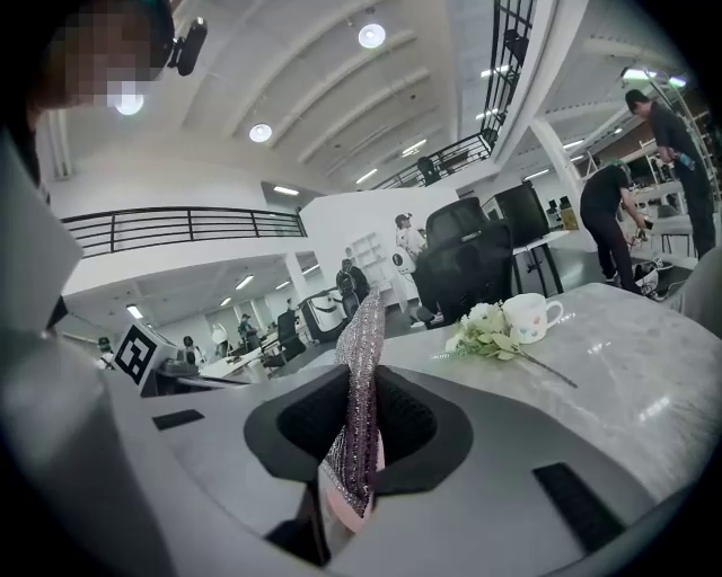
Less than 0.5 m from the camera: is that where the spot at pixel (501, 250) is? Answer: No
Does the spot at pixel (323, 335) sit beyond the 2.8 m mark from the camera? Answer: Yes
Please determine whether the spot at pixel (420, 317) is closer to the camera than the spot at pixel (364, 131). Answer: Yes
the depth at the spot at pixel (343, 229)? In meters, please. Answer: Approx. 3.98 m
So how far is the spot at pixel (386, 238) from the spot at pixel (501, 250)? In meters, please. Answer: Approx. 3.09 m
